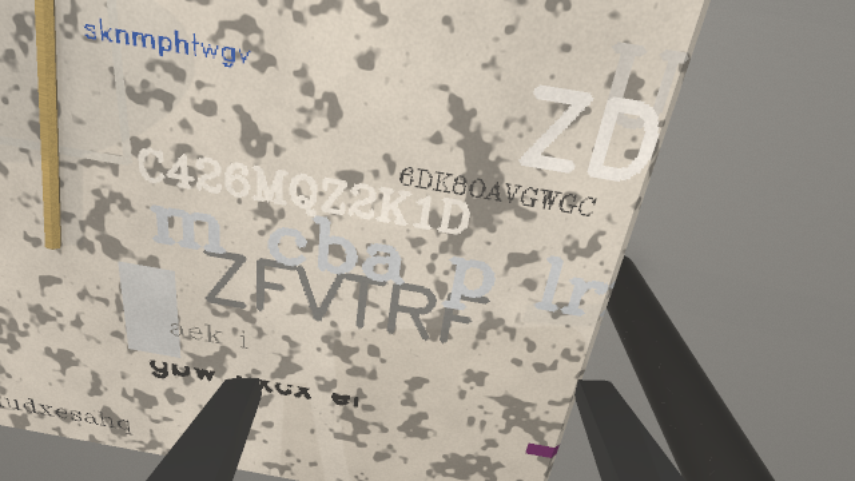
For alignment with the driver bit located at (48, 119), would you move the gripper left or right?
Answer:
left
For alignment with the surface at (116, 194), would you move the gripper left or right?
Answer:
left
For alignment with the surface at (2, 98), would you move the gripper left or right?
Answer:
left
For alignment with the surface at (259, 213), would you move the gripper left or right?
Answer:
left
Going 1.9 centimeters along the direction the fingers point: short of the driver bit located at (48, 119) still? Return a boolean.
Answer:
True
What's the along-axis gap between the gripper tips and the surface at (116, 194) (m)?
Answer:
0.039
